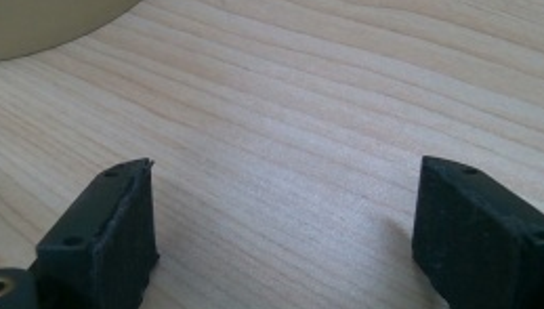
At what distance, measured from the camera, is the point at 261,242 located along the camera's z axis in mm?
108

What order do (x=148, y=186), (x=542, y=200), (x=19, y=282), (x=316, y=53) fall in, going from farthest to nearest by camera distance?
(x=316, y=53), (x=542, y=200), (x=148, y=186), (x=19, y=282)

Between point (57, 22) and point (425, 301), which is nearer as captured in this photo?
point (425, 301)

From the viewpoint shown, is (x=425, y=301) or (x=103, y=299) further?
(x=425, y=301)

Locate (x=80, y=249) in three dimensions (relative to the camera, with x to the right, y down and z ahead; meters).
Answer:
(-0.026, 0.013, 0.060)

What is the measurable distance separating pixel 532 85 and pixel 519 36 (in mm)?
19

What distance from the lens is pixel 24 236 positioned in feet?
0.345

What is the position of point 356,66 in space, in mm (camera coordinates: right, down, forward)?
(25, -26, 137)

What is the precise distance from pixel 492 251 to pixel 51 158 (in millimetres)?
103

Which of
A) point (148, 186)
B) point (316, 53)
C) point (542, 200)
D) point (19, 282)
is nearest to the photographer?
point (19, 282)

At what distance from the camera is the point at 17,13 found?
0.120 m

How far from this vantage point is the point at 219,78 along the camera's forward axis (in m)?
0.132

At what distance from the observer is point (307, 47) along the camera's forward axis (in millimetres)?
140

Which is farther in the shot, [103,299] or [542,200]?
[542,200]

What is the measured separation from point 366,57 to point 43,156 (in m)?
0.096

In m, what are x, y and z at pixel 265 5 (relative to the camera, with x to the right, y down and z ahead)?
(-0.002, -0.048, 0.149)

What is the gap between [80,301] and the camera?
61 millimetres

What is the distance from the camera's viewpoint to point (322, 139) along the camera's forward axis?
0.123 m

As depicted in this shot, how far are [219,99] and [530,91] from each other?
0.089 meters

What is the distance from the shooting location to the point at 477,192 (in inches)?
3.00

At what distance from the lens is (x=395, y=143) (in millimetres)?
124

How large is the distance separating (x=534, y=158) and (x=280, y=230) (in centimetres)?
7.1

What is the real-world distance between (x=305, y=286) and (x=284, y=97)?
53mm
